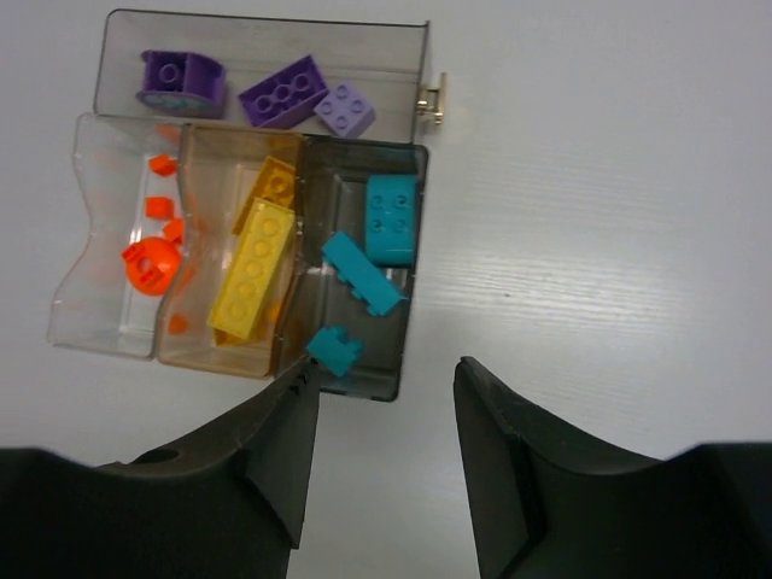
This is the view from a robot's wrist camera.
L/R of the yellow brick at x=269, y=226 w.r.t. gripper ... Left
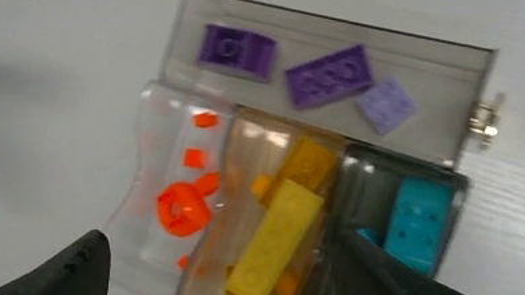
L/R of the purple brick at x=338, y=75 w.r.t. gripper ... Right
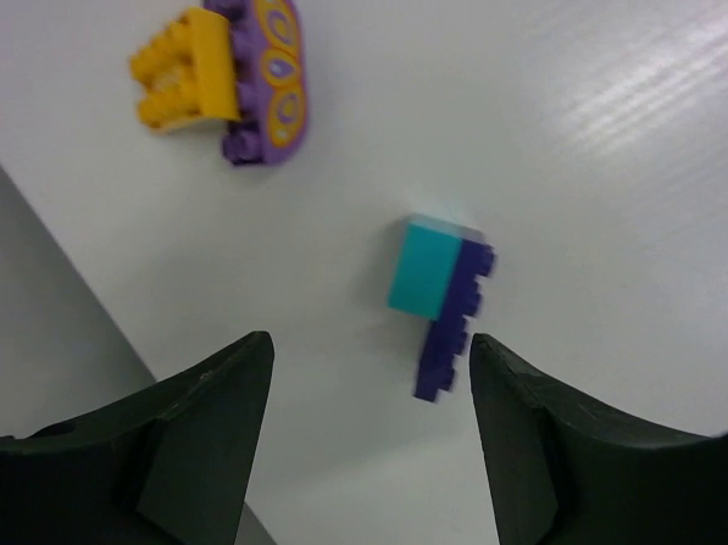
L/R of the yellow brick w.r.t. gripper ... Left
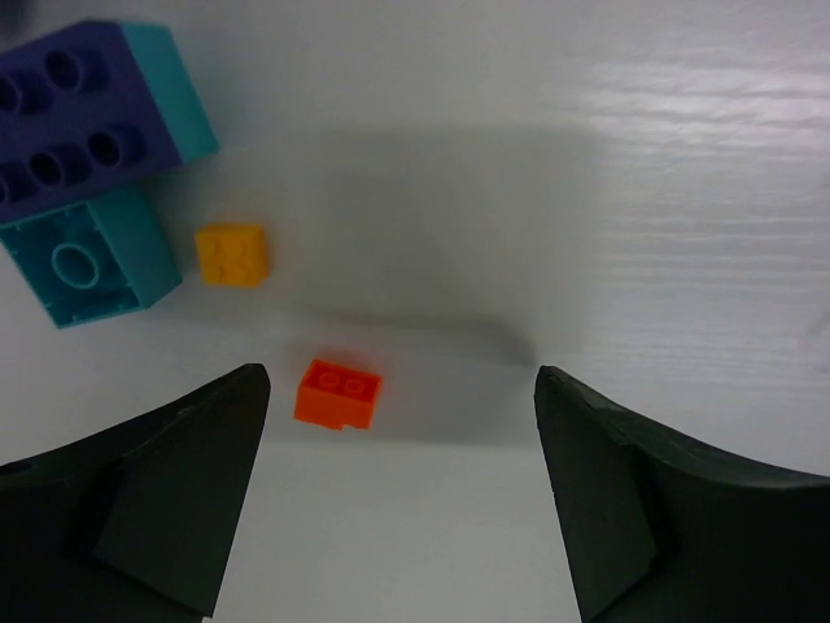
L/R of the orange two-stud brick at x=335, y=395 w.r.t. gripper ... Left
